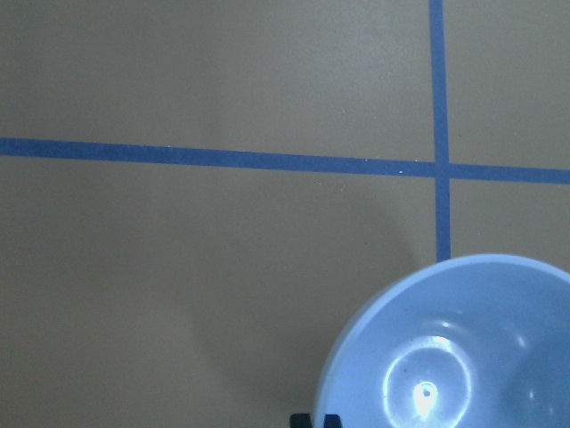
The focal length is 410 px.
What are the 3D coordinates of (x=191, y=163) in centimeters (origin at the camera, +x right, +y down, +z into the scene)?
(-5.5, -3.0, 24.0)

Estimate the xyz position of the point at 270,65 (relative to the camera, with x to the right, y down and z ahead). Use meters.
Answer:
(-0.009, -0.092, 0.253)

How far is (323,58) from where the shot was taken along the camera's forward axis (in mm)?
259

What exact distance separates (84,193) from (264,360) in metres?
0.139

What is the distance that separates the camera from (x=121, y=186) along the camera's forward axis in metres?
0.233

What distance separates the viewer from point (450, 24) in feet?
0.904

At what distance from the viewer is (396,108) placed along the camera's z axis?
10.43 inches

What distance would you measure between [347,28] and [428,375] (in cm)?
21.0

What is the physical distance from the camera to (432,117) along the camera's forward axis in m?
0.269

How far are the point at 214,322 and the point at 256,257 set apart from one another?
4.4 cm

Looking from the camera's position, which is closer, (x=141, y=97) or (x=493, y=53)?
(x=141, y=97)

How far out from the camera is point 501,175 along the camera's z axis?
0.900ft

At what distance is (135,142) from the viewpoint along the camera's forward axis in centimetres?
23.6

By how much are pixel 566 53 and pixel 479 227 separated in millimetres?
144

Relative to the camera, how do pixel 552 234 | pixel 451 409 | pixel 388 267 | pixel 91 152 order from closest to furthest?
pixel 451 409 → pixel 91 152 → pixel 388 267 → pixel 552 234

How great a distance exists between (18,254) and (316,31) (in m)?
0.216

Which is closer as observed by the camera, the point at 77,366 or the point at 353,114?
the point at 77,366

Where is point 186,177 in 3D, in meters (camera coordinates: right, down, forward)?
(-0.057, -0.022, 0.239)

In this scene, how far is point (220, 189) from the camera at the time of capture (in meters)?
0.242

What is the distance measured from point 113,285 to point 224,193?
0.263 ft

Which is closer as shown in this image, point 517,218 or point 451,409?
point 451,409

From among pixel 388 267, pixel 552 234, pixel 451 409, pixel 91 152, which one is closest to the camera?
pixel 451 409

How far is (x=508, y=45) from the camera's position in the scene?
282mm
